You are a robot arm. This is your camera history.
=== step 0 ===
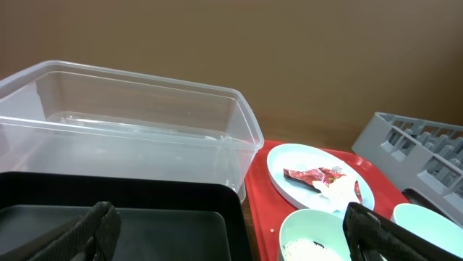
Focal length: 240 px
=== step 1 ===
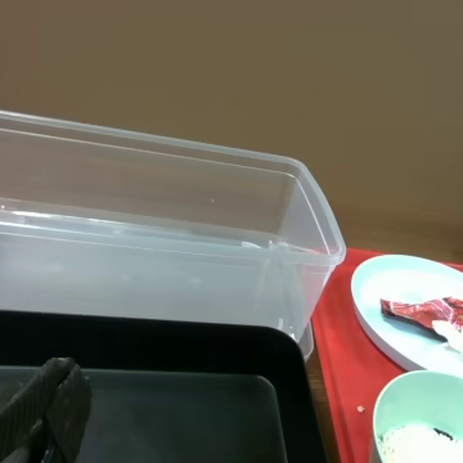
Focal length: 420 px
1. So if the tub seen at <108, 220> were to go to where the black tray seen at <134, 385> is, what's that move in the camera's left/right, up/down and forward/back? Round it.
3 inches to the right, 4 inches down, 6 inches back
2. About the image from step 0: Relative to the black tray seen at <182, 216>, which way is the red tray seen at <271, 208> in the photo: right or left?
right
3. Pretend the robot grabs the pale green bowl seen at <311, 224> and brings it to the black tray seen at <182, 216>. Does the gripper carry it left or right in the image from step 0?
left
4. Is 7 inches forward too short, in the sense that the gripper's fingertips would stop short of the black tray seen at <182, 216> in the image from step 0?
no
